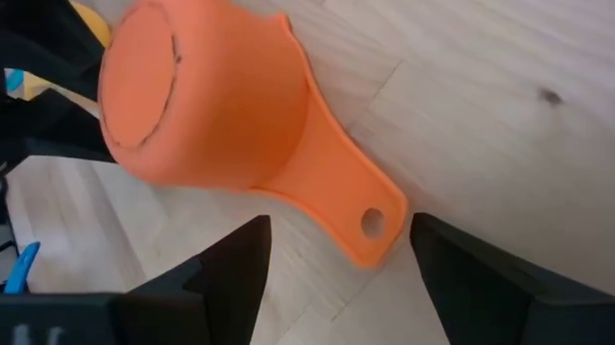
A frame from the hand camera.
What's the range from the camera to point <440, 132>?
Its depth is about 3.7 in.
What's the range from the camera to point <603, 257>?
Its depth is about 2.9 in.
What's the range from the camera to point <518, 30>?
Its depth is about 3.2 in.
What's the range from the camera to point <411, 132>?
Its depth is about 3.9 in.
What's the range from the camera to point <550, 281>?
Its depth is about 2.4 in.
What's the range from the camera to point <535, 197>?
Its depth is about 3.2 in.
